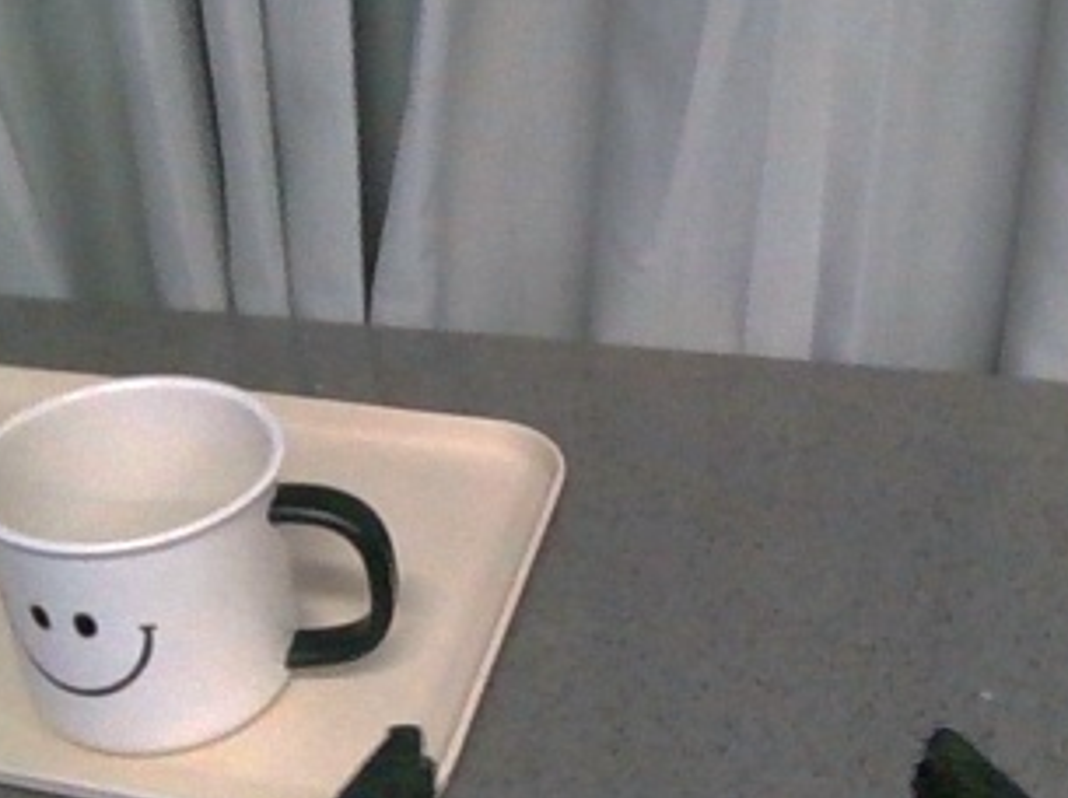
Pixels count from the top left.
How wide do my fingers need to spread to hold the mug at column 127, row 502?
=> Looks like 10.1 cm.
